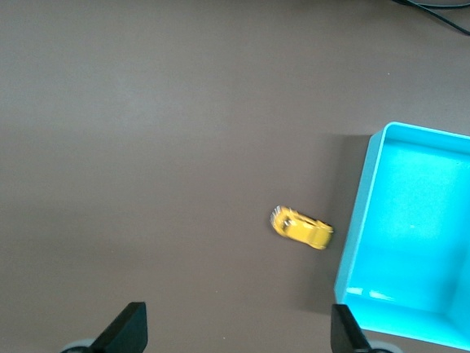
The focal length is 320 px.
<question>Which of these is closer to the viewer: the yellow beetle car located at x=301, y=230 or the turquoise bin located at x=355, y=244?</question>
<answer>turquoise bin</answer>
